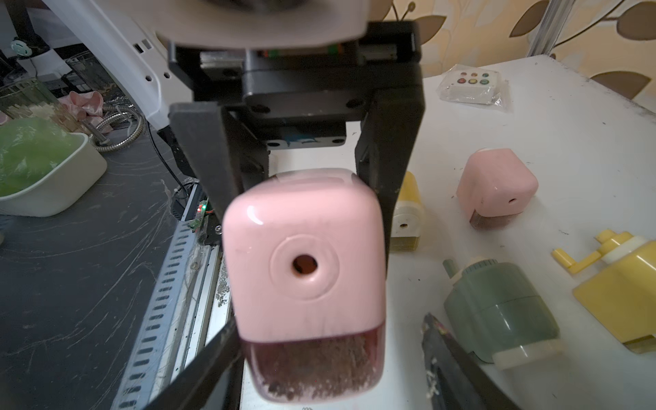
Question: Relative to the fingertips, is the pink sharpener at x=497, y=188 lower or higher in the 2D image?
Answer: higher

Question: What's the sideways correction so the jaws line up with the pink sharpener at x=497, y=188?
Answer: 18.1 centimeters right

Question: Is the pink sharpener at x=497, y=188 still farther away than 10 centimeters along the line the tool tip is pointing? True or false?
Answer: true

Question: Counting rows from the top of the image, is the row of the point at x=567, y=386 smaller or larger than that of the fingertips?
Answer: larger

